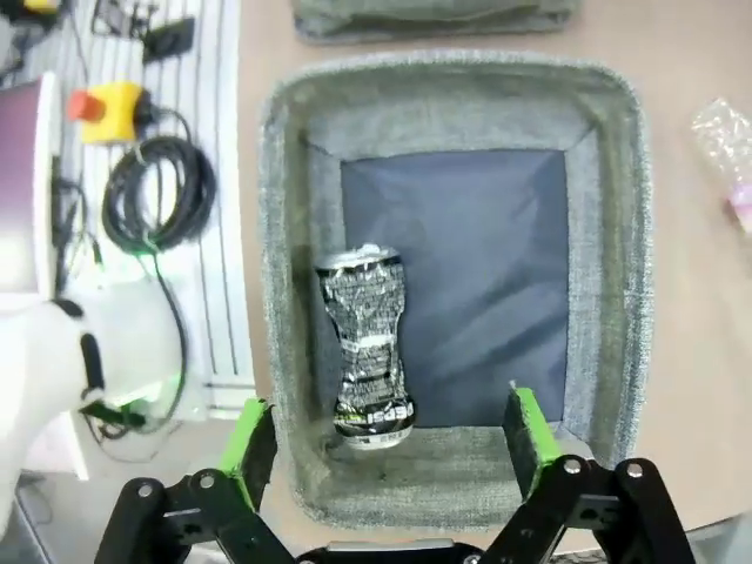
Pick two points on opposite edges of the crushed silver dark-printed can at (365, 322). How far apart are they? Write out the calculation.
True size ≈ 13.4 cm
Edges: (357, 248), (380, 447)
Size in the image = √((380 − 357)² + (447 − 248)²) = 200 px
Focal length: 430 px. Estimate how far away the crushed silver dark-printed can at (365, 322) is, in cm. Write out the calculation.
Depth = focal length × true size / size in the image = 430 × 13.4 / 200 = 28.8 cm
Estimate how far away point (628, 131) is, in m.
0.209
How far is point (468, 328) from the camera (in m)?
0.303
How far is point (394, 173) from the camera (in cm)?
29.8
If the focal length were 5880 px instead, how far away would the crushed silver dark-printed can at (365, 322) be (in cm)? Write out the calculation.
Depth = focal length × true size / size in the image = 5880 × 13.4 / 200 = 394.0 cm
